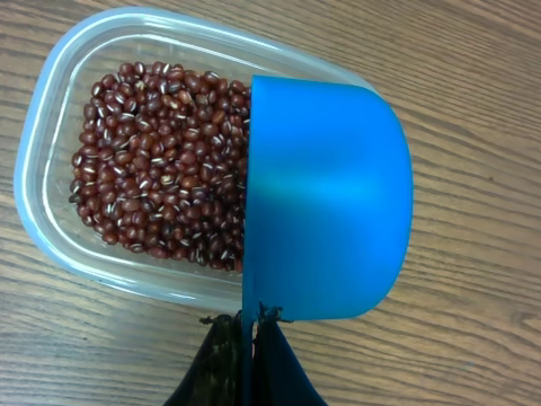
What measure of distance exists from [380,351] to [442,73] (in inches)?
7.70

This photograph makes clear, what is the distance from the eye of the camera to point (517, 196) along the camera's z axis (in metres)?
0.272

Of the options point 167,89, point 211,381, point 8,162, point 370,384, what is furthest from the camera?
point 370,384

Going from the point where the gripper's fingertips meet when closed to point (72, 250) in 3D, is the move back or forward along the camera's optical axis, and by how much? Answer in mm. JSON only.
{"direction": "forward", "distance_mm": 47}

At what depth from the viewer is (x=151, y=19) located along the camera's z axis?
0.145m

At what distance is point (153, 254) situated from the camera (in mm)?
165

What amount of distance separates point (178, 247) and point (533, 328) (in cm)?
26.7

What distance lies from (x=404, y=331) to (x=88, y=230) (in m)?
0.207

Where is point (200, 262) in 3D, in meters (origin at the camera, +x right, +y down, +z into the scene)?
(-0.034, 0.028, 0.174)

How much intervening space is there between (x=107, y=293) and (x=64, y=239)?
0.251 feet

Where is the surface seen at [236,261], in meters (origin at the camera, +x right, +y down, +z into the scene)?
(-0.017, 0.029, 0.180)

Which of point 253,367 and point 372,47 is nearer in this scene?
point 253,367

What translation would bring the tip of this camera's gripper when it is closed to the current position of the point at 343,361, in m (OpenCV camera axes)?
(0.052, 0.069, 0.145)

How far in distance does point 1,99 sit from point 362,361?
27.0 cm

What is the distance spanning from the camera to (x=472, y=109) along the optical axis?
0.868ft

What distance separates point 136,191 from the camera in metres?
0.164

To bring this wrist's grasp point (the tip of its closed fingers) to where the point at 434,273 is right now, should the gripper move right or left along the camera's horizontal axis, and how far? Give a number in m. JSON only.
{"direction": "right", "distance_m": 0.117}

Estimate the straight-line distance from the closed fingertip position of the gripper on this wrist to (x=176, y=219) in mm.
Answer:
89

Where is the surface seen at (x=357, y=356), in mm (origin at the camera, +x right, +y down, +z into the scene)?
(57, 101, 243)

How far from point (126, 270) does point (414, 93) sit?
217 millimetres

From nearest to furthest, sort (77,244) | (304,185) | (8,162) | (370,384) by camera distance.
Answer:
(304,185) → (77,244) → (8,162) → (370,384)

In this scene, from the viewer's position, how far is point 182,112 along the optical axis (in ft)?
0.555

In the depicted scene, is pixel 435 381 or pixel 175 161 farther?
pixel 435 381

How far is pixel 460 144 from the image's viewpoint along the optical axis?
0.262 metres

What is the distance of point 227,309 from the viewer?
15.7 centimetres

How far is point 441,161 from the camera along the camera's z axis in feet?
0.847

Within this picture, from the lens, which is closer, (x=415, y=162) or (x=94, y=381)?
(x=94, y=381)
